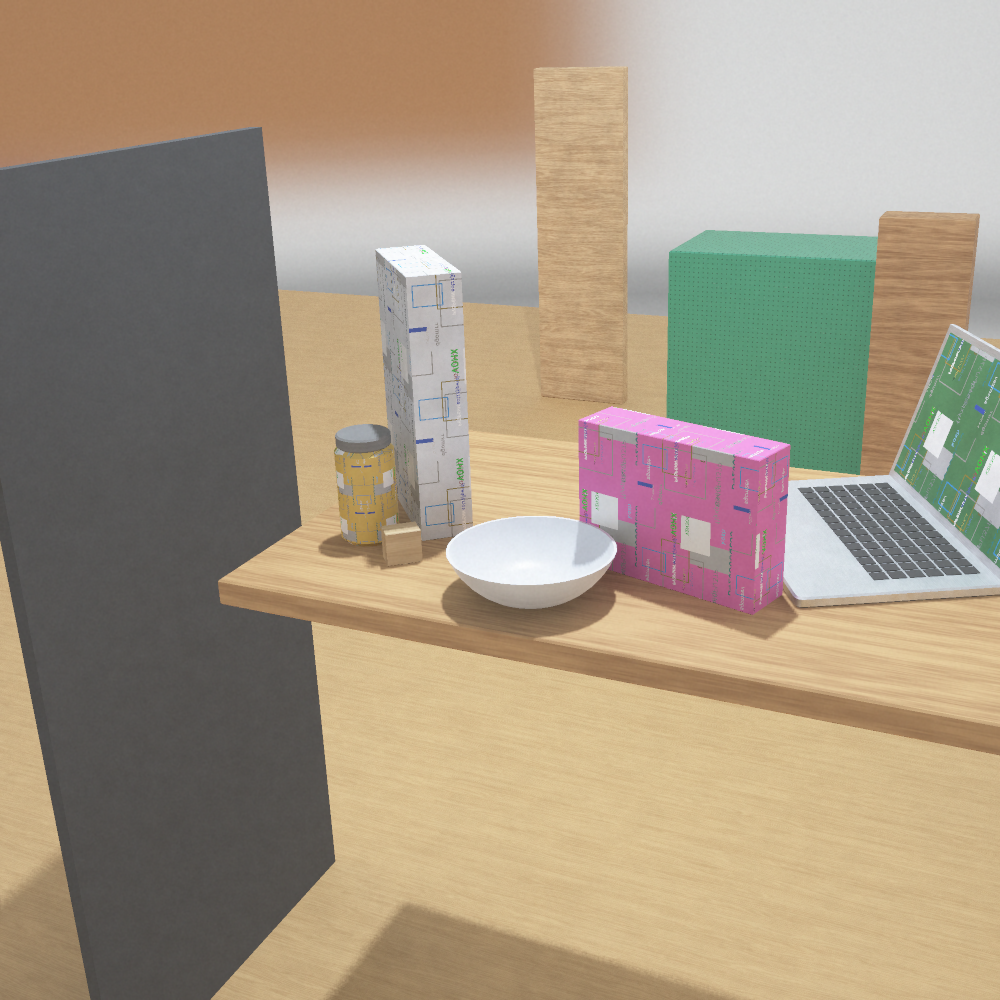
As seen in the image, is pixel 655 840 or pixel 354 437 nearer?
pixel 354 437

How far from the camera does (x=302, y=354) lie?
18.504 feet

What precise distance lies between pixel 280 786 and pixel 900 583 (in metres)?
1.171

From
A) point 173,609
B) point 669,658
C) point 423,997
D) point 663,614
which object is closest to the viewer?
point 669,658

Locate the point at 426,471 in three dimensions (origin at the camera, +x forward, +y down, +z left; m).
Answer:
(1.408, -0.032, 0.083)

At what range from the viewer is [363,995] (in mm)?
1950

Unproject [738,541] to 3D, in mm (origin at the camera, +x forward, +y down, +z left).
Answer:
(1220, 40, -232)

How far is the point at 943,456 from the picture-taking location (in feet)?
4.691

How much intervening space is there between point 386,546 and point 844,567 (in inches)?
19.17

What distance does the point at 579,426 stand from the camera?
1312mm

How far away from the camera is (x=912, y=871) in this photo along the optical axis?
2.180 meters

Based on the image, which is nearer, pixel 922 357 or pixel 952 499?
pixel 952 499

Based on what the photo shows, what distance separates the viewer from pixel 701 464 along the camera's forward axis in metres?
1.222

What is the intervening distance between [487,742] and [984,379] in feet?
4.900

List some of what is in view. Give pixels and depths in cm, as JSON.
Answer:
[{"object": "box", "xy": [426, 387], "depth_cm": 137.4}, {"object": "jar", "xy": [365, 483], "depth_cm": 139.3}]

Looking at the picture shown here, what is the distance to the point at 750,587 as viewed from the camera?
4.026 feet

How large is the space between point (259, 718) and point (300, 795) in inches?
8.47

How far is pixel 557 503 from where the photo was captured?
1.531m
